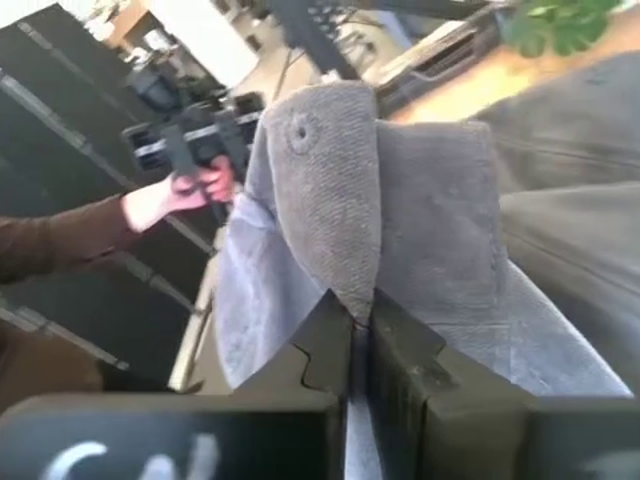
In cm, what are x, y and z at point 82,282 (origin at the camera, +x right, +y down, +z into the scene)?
(-120.8, 21.4, 218.0)

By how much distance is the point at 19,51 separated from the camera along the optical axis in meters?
2.619

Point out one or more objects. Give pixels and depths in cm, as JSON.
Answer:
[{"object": "grey hat", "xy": [426, 200], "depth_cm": 11.6}]

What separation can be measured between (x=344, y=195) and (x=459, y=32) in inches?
24.69

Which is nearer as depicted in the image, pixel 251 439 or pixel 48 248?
pixel 251 439

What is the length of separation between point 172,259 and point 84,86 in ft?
4.462

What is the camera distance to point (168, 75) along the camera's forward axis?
602 mm

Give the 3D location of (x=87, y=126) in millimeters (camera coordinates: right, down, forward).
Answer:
(-1519, -743, 2806)

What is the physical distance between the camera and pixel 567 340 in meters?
0.115

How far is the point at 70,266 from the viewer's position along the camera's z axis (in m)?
0.660

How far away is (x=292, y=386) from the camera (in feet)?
0.200

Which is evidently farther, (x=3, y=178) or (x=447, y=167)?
(x=3, y=178)

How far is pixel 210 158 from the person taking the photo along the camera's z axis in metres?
0.553

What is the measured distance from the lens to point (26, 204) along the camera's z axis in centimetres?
223.3

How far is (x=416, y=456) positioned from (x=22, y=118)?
2.998 meters

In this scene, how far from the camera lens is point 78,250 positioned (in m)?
0.651

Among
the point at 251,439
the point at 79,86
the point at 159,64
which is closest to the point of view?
the point at 251,439

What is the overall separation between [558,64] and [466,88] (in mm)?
124
